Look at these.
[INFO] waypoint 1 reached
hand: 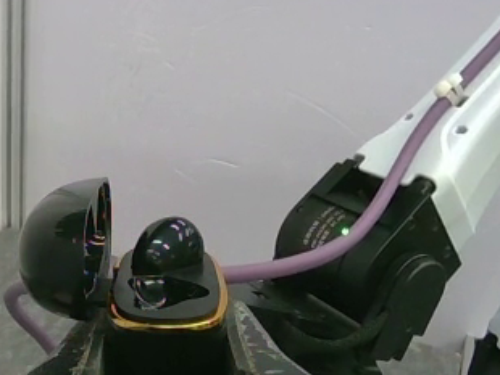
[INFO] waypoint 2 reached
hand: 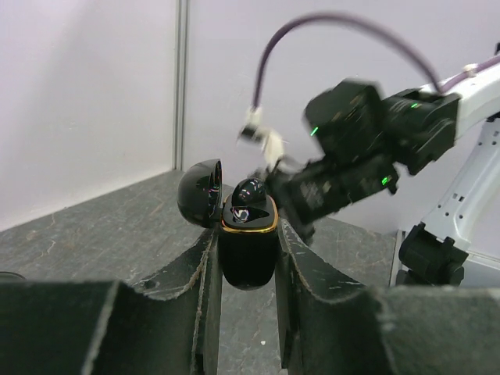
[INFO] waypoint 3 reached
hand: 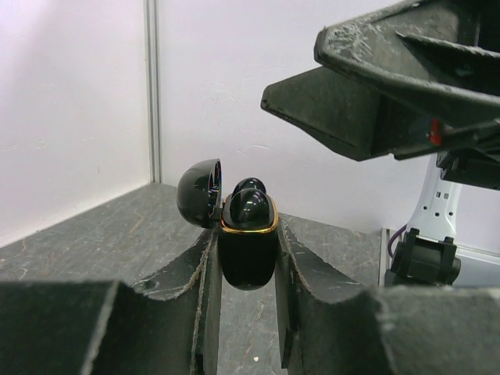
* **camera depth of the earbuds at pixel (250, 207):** 4.5 inches
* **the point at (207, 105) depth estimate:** 35.3 inches
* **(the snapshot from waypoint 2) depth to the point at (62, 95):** 26.2 inches
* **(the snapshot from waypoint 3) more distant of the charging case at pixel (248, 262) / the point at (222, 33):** the point at (222, 33)
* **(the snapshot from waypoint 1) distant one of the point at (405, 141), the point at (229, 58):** the point at (229, 58)
